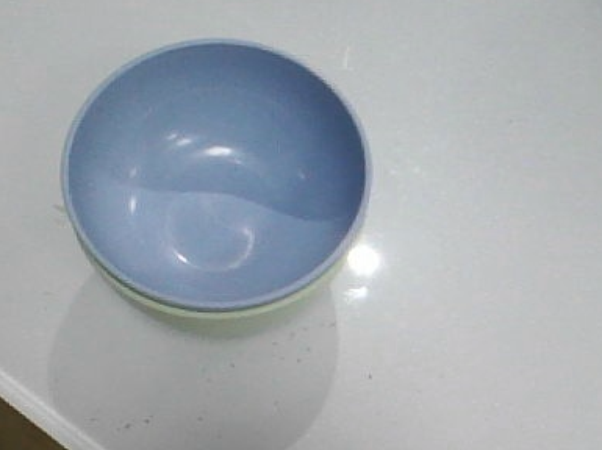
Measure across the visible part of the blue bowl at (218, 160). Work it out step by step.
Real size: about 13.3 cm
Edges: (63, 176), (368, 176)
Size in pixels = 368 - 63 = 305 px
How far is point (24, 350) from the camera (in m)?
0.376
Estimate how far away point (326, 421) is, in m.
0.355
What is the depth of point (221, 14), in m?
0.489
